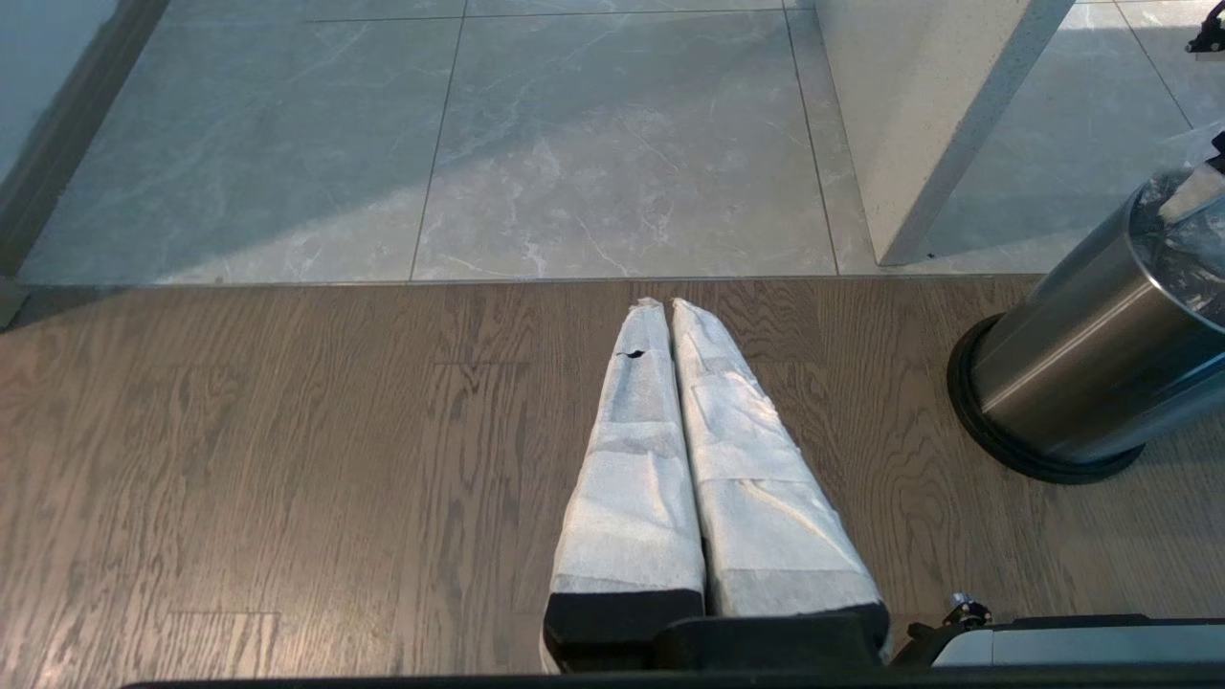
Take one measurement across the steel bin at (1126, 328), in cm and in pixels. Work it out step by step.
Actual size ~ 17.9 cm
Opposite edges: (1066, 257), (1198, 413)
Apparent size = sqrt((1198 - 1066)**2 + (413 - 257)**2) = 204 px
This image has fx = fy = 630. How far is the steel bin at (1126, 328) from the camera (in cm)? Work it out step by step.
Depth = focal length * actual size / apparent size = 630 * 17.9 / 204 = 55.3 cm
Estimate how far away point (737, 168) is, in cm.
97.0
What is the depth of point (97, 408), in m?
0.806
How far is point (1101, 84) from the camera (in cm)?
103.4
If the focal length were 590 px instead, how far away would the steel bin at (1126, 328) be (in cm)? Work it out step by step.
Depth = focal length * actual size / apparent size = 590 * 17.9 / 204 = 51.8 cm
